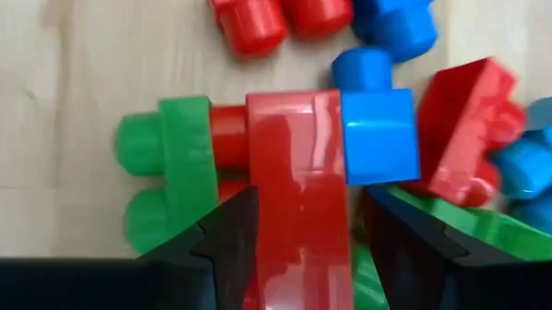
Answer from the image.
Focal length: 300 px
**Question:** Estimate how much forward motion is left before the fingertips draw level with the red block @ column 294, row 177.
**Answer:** The red block @ column 294, row 177 is 0.3 inches ahead.

